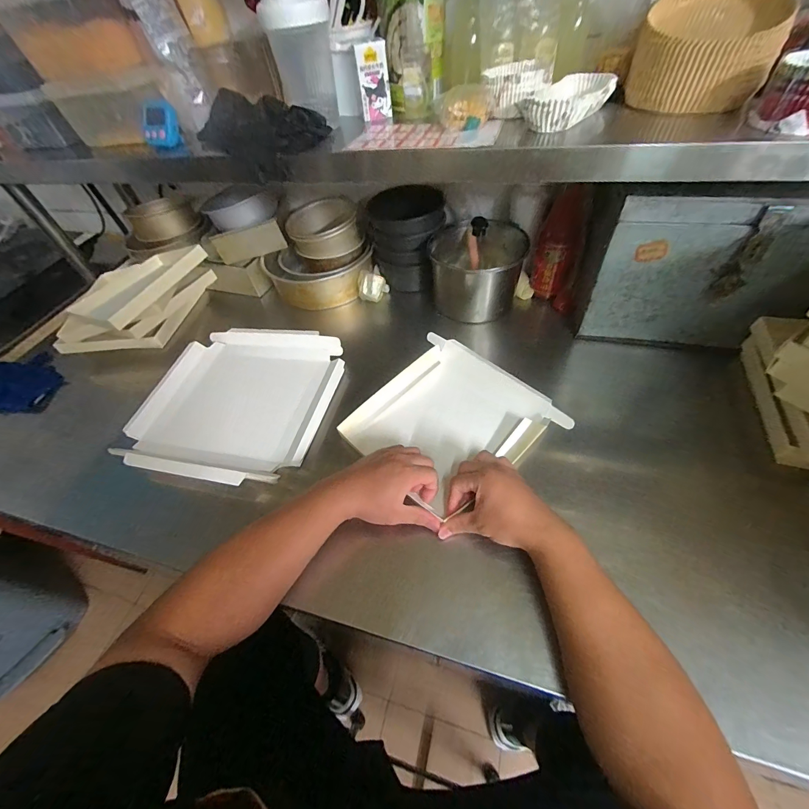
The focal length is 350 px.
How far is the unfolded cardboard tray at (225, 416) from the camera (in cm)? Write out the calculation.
Edges: (109, 451), (340, 342)
Real size ~ 45.9 cm
Size in the image = sqrt((340 - 109)**2 + (451 - 342)**2) = 255 px
Distance = focal length * real size / size in the image = 350 * 45.9 / 255 = 63.0 cm
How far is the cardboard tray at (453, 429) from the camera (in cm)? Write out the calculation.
Edges: (536, 390), (423, 508)
Real size ~ 26.1 cm
Size in the image = sqrt((536 - 423)**2 + (508 - 390)**2) = 163 px
Distance = focal length * real size / size in the image = 350 * 26.1 / 163 = 56.0 cm
